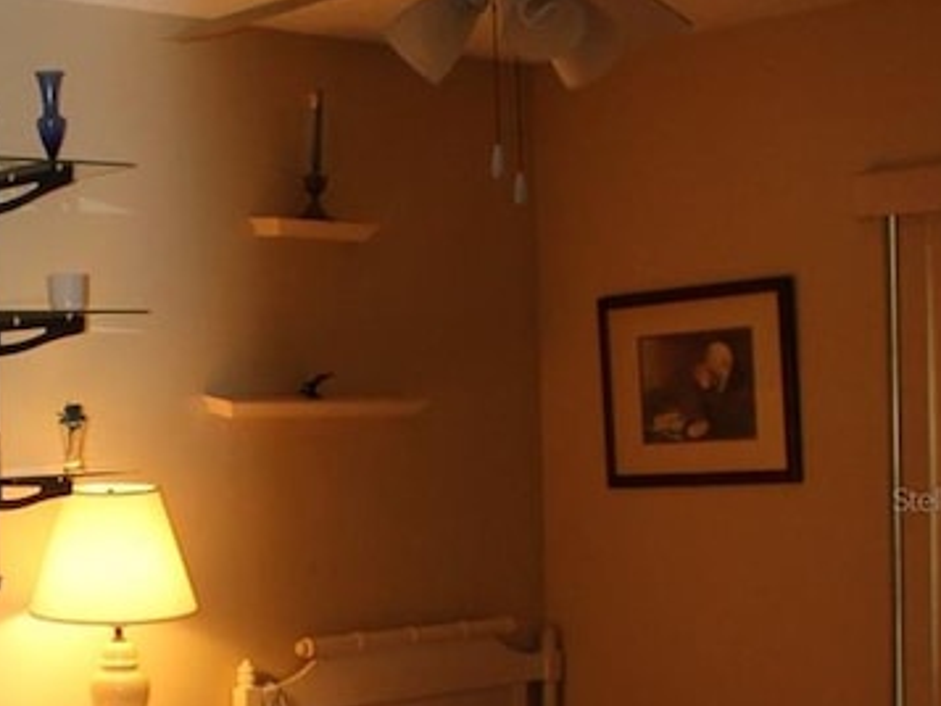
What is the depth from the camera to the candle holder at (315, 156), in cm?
466.0
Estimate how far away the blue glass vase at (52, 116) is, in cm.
397.7
